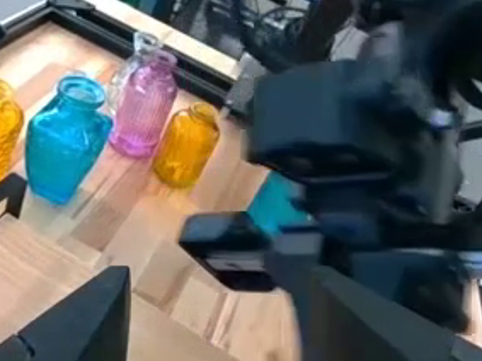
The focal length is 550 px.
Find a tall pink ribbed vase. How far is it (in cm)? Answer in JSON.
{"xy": [147, 97], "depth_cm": 64.7}
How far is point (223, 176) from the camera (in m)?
0.728
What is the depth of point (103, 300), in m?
0.086
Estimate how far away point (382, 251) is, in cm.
20.9
